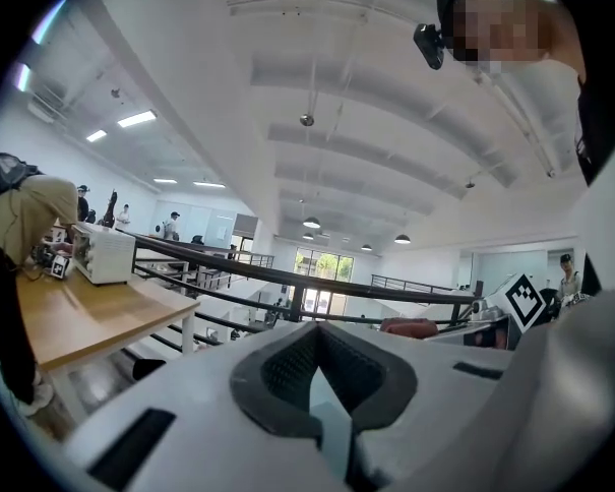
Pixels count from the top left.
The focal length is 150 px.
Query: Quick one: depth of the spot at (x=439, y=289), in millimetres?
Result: 3901mm
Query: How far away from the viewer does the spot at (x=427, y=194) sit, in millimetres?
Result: 3815mm
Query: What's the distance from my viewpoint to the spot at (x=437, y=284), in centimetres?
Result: 406.5cm
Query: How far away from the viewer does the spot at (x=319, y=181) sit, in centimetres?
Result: 460.9cm
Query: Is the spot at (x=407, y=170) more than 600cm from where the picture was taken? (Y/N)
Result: N
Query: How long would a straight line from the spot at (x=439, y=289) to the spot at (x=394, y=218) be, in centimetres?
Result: 304.1cm
